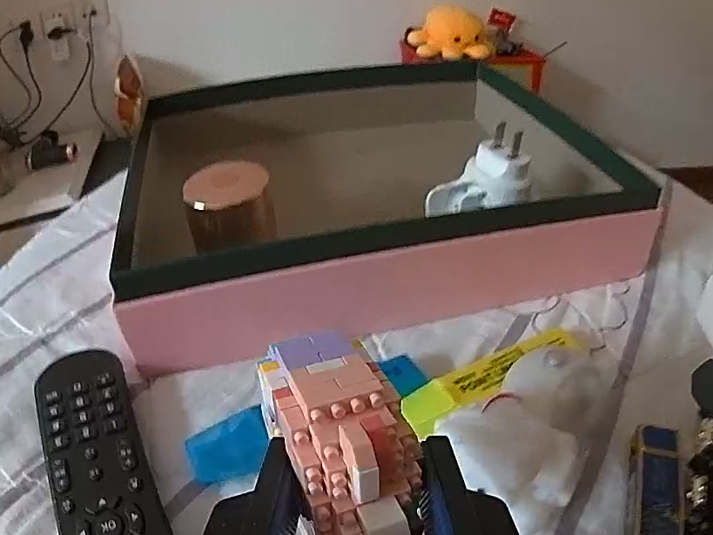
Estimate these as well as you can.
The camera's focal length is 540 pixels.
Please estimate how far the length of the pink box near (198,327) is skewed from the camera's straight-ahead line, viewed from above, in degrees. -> 76°
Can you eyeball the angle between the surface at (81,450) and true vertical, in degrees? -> 87°
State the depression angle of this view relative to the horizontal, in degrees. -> 37°
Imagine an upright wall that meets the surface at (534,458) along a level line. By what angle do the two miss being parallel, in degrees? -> 65°
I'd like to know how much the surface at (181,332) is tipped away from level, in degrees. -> 88°
